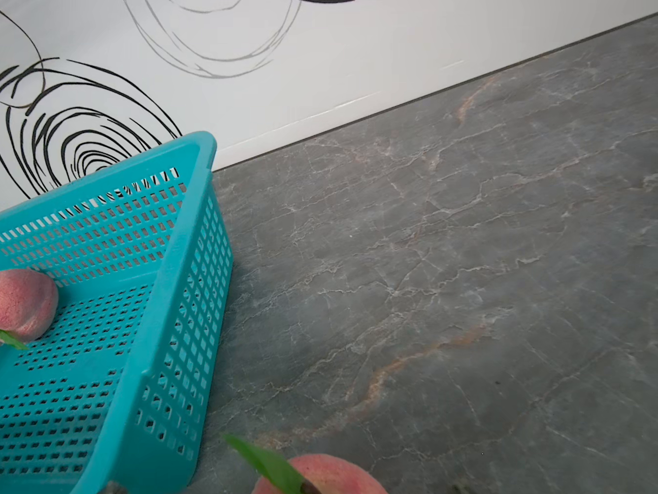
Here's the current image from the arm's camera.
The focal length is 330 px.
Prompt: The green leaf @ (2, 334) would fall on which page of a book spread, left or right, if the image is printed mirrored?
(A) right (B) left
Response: (A)

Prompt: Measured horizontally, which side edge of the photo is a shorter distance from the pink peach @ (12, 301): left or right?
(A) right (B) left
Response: (B)

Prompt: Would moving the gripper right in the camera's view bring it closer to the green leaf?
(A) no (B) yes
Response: (A)

